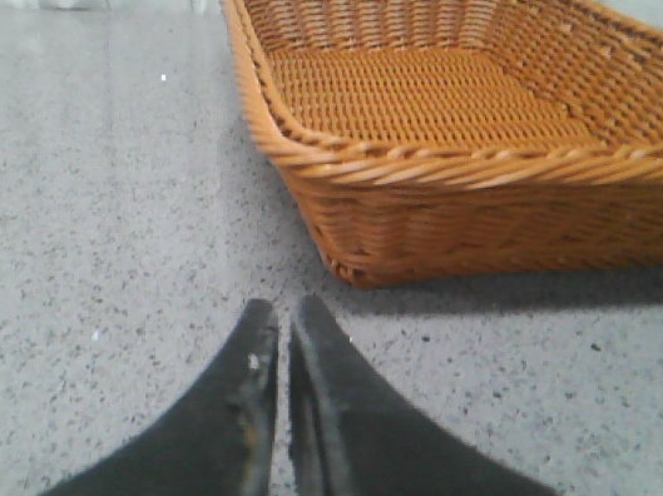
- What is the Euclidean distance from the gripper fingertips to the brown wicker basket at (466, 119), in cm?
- 28.5 cm
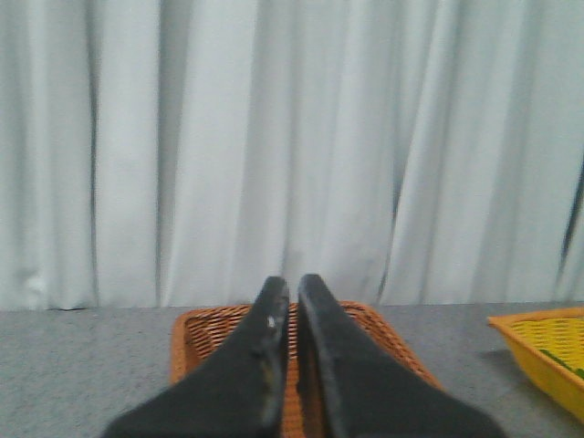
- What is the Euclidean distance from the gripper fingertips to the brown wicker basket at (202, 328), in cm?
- 42.4 cm
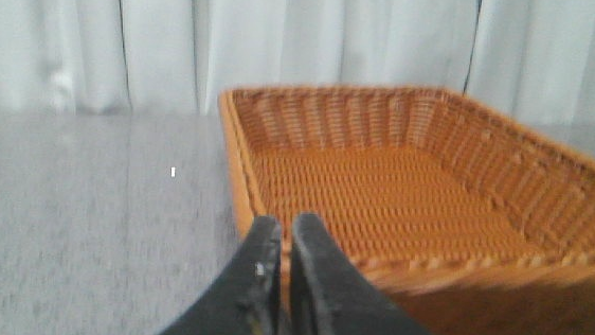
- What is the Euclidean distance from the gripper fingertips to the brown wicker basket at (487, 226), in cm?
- 29.5 cm
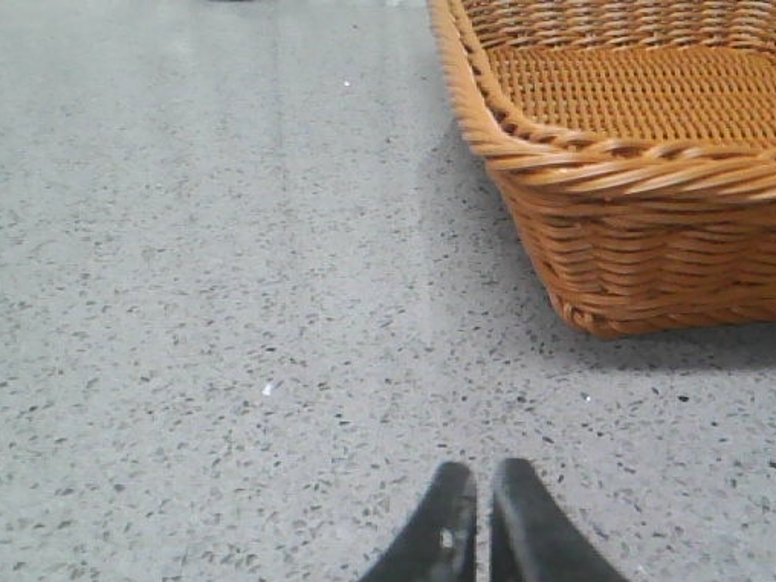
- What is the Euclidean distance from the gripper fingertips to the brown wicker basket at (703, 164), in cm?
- 10.2 cm
